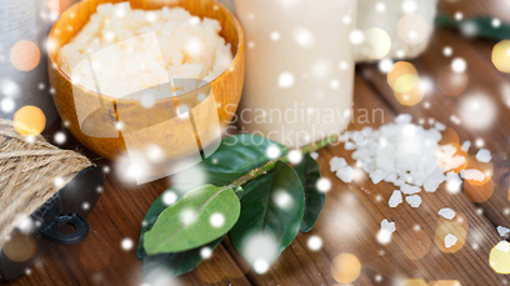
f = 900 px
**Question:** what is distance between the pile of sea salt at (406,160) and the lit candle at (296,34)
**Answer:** 9.8 centimeters

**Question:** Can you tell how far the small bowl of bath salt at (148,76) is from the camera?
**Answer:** 48.9 centimeters

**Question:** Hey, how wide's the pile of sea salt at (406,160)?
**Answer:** 9.0 centimeters

